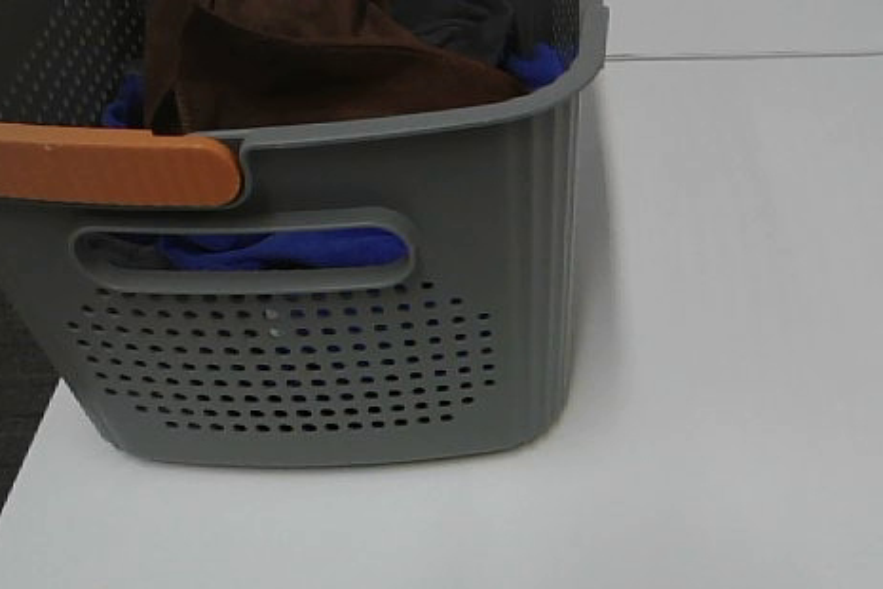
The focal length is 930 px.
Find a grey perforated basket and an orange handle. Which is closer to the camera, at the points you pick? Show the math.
Grey perforated basket: at (323, 363), depth ~ 39.2 cm
Orange handle: at (78, 164), depth ~ 30.3 cm
Compare the depths: 30.3 < 39.2
Answer: orange handle
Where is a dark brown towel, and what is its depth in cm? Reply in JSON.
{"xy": [316, 59], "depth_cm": 47.2}
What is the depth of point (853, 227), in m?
0.566
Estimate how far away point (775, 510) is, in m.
0.435
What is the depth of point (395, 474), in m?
0.457
